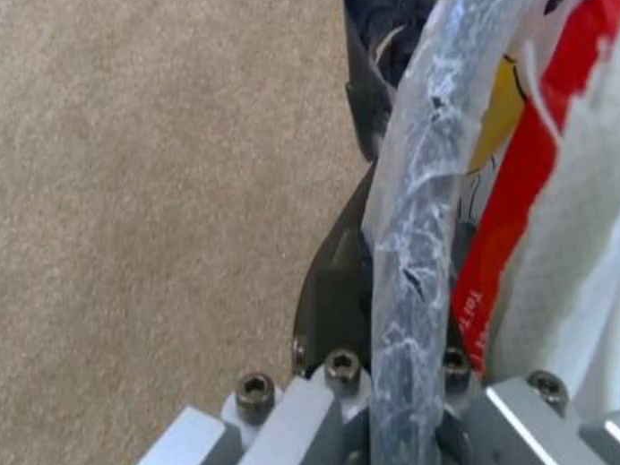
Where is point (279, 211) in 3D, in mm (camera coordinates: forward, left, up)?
(433, 29, 15)

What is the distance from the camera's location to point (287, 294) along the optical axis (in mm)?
409

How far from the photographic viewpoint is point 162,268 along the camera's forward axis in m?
0.394

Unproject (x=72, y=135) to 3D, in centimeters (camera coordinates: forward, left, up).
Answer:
(42.1, 22.5, 6.8)

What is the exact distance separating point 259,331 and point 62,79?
27.1 cm

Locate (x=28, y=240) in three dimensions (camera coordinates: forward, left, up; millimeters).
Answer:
(384, 245, -6)

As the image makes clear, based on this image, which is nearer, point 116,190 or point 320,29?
point 116,190

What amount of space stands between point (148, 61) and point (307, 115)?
0.169 meters

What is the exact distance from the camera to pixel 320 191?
0.452 meters

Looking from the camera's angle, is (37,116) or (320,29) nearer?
(37,116)

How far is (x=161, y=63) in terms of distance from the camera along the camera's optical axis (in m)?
0.461

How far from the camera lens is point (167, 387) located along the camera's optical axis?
1.196 feet

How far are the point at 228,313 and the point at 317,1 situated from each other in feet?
1.014

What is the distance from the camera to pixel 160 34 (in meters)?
0.473

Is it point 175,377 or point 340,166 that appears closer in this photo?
point 175,377

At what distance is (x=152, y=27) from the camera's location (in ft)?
1.557

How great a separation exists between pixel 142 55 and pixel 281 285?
23.3 cm

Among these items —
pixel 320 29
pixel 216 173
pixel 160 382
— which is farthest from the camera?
pixel 320 29

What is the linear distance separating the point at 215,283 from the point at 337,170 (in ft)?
0.515

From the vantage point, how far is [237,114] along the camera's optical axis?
0.457 m

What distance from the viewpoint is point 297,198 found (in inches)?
17.43

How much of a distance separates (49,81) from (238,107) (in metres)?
0.182

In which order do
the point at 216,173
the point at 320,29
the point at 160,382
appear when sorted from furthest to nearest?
the point at 320,29, the point at 216,173, the point at 160,382
